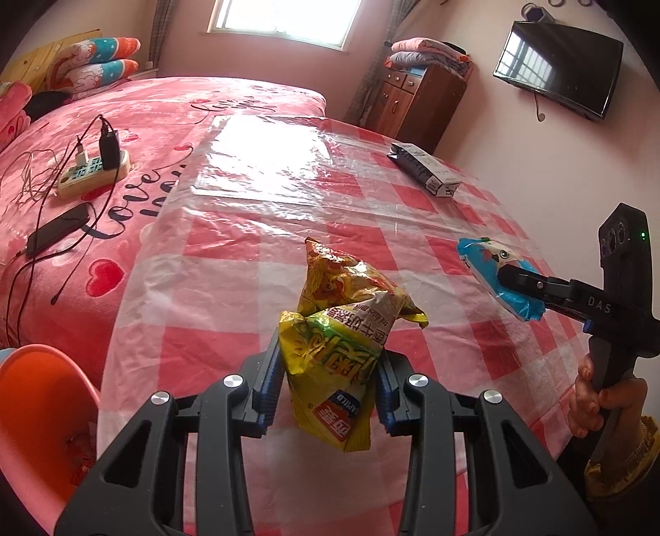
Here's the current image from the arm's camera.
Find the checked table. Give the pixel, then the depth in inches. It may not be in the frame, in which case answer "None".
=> (256, 264), 7 inches
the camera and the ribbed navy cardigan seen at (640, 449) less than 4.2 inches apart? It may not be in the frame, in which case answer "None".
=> None
